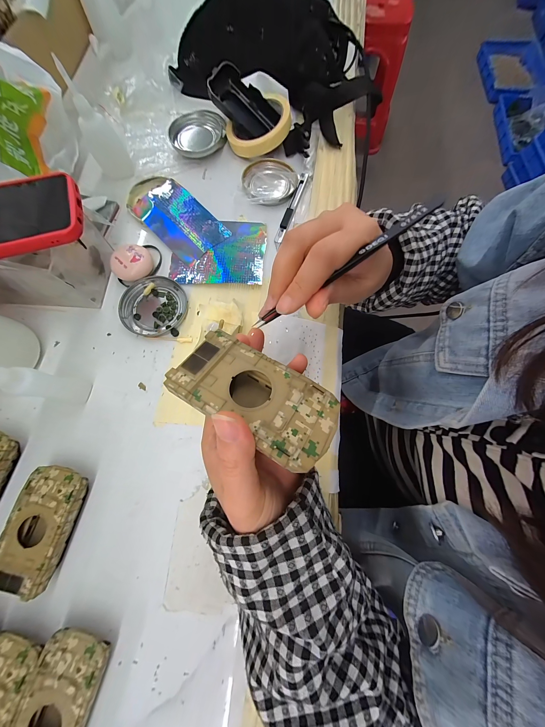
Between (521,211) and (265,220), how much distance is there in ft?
0.87

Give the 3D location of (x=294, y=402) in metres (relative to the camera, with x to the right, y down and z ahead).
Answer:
(0.013, 0.022, 0.130)

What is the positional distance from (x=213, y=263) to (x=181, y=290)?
56 millimetres

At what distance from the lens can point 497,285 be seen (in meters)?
0.18

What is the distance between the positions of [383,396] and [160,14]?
117.4 cm

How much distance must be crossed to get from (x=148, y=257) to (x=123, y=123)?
281 millimetres

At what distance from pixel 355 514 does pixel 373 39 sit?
1891 mm

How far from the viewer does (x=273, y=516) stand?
0.427 ft

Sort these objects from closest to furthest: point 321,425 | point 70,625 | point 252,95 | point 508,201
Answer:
point 321,425, point 70,625, point 508,201, point 252,95

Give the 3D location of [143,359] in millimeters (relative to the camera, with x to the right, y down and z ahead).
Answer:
(-152, -4, 270)

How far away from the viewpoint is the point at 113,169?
32.9 centimetres

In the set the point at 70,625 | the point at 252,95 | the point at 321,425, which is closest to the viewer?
the point at 321,425

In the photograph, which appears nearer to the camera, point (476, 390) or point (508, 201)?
point (476, 390)

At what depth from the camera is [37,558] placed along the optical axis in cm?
19.7

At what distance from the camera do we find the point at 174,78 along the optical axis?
37.9 centimetres

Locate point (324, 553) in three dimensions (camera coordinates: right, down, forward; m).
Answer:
(0.031, 0.112, 0.135)

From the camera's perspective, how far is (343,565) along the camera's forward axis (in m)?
0.14

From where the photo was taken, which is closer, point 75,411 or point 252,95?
point 75,411

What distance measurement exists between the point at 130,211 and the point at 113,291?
0.389 feet

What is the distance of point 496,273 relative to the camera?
223 mm

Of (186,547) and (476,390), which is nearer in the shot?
(476,390)

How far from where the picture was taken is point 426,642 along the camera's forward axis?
0.15 m

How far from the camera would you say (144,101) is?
0.37 meters
